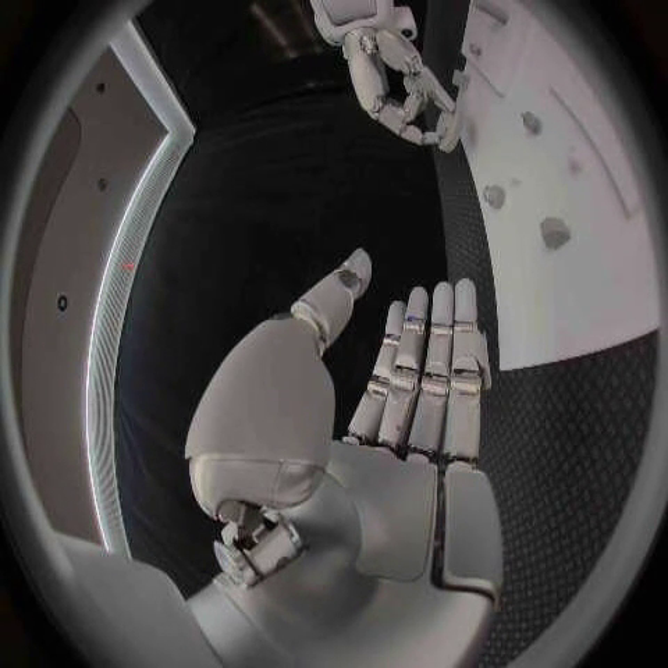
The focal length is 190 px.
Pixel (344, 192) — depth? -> Around 70.2 centimeters.
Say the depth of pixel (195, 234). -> Pixel (195, 234) sits about 81.1 centimeters away.
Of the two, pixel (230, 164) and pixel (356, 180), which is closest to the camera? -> Pixel (356, 180) is nearer.
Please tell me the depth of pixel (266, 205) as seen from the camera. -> 76.5 centimeters, roughly.
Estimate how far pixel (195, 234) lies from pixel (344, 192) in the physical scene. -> About 81.3 centimeters.
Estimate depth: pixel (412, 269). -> I'd say 58.0 centimeters.
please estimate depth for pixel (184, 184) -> I'd say 96.4 centimeters.
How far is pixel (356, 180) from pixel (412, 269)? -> Estimated: 41.3 centimeters.
